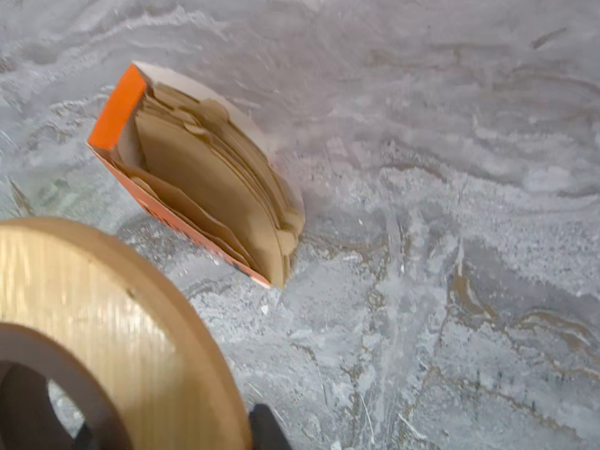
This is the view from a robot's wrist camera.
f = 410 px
Input: Give me the range from the camera to the brown paper coffee filters @ (215, 178). In inches, please.
Output: Depth: 9.5 inches.
Input: What's the depth to the dark inner collar @ (63, 381) in inches?
Output: I'd estimate 2.9 inches.
Input: How far is the point at (8, 409) from where the picture was taken in inches?
Output: Looks like 3.7 inches.
Input: How far is the point at (283, 401) from me, looking through this camera in inches?
Output: 11.2 inches or so.
Input: Is the point at (572, 428) out past 6 inches from the camera?
Output: yes
